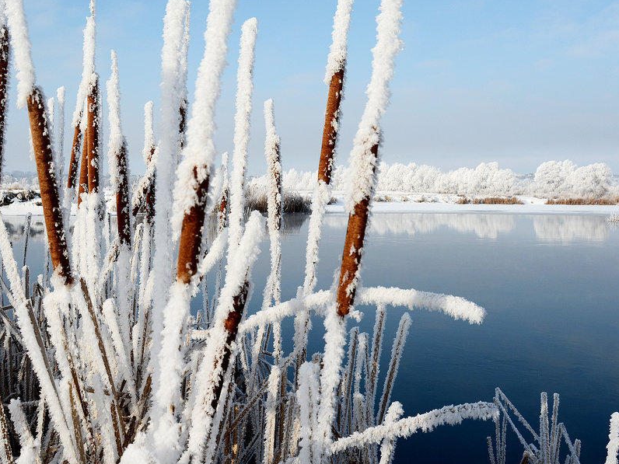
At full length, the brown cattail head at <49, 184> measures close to 176 mm.
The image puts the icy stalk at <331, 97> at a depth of 520 mm.
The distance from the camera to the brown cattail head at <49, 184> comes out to 517 mm.
